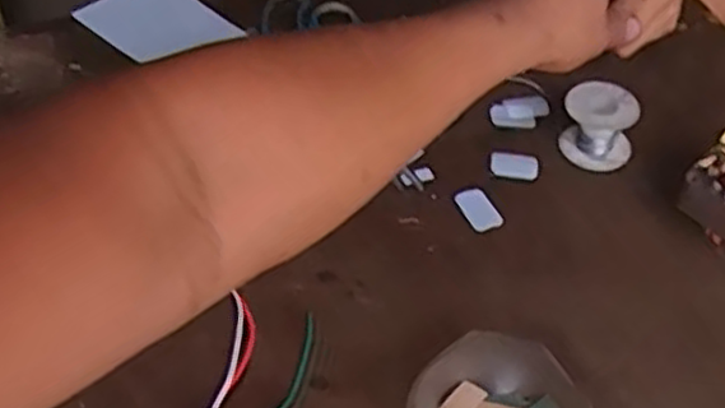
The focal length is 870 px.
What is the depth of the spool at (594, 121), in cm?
62.7
